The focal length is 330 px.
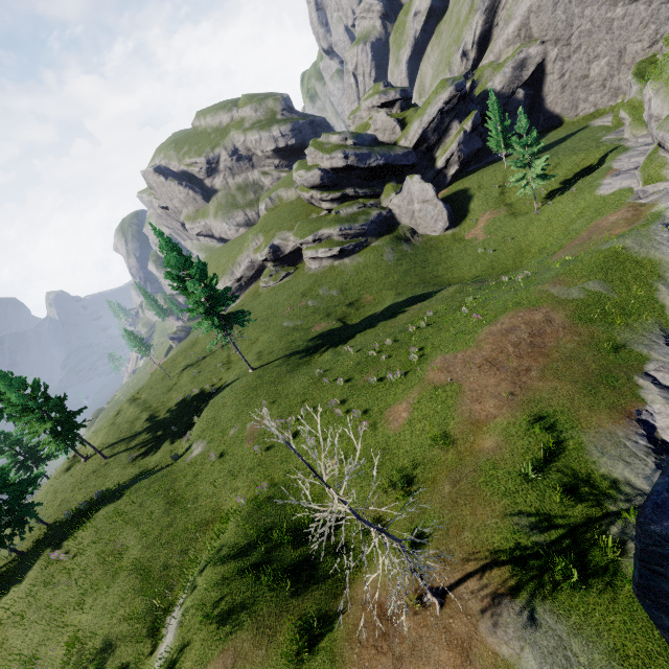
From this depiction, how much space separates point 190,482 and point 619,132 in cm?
5946

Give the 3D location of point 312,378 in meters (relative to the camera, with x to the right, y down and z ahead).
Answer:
(-1.76, 3.47, 26.14)

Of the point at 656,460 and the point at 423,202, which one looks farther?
the point at 423,202

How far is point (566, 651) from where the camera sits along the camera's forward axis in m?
7.98

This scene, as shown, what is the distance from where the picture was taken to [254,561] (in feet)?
46.1

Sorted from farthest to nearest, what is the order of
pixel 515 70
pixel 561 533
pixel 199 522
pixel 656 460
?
pixel 515 70 > pixel 199 522 > pixel 656 460 > pixel 561 533

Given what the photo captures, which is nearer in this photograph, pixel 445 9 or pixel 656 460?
pixel 656 460

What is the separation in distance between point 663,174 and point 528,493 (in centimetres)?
2954

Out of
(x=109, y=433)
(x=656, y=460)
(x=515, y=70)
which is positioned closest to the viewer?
(x=656, y=460)

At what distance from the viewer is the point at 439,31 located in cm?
7069

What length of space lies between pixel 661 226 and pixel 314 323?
29420mm

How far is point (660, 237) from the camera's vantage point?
741 inches

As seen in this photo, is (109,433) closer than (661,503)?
No

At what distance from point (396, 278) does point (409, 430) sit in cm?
2839

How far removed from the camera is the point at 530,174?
36.2 metres

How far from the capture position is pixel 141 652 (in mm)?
14430

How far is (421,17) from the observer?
70.9m

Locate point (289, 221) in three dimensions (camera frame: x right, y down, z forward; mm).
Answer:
(-7799, -19454, 57375)

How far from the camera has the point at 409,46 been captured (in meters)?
73.1

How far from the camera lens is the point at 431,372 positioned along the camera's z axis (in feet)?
63.2

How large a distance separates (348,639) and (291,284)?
4492 cm

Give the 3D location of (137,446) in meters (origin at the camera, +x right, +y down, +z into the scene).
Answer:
(-19.99, 11.40, 33.94)

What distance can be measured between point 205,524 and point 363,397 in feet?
38.6
